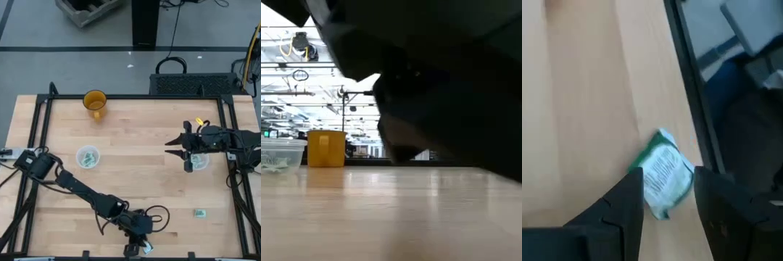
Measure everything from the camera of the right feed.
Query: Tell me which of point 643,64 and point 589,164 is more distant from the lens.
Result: Point 643,64.
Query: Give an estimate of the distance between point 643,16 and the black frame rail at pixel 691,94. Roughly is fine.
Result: 5 cm.
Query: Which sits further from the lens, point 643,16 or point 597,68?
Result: Point 643,16.
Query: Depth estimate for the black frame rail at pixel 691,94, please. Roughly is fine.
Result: 13 cm.
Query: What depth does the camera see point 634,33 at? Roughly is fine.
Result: 13 cm.
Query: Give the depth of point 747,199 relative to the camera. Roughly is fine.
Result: 7 cm.
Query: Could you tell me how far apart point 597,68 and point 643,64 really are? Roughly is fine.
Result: 3 cm.
